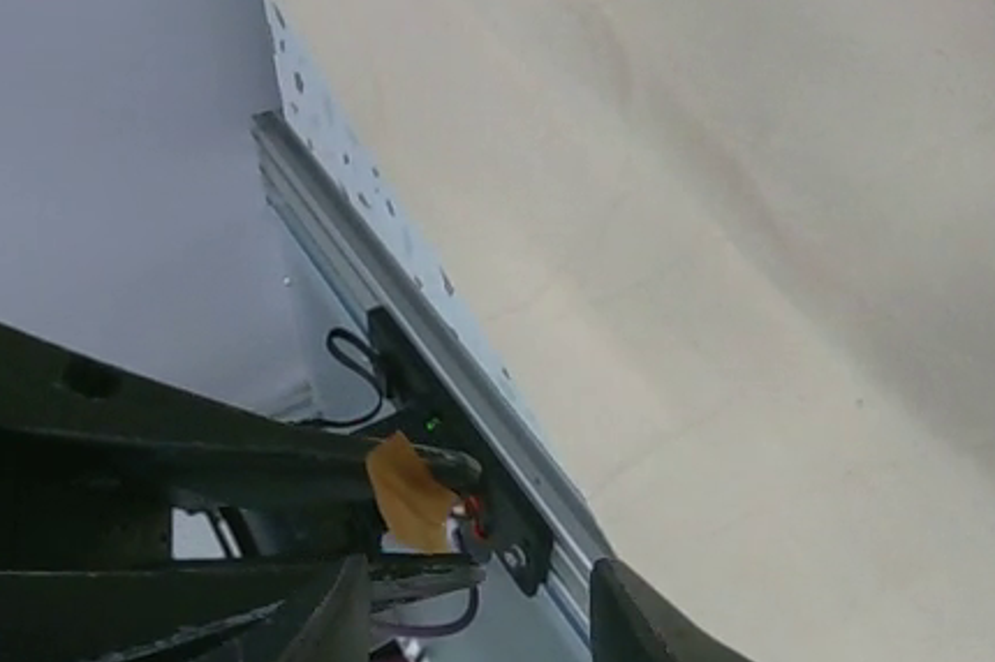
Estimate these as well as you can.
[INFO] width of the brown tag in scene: 1.3 centimetres
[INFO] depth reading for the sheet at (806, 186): 21.8 centimetres
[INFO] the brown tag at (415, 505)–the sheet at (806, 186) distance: 12.4 centimetres
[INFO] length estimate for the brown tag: 2.3 centimetres
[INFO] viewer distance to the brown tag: 17.9 centimetres
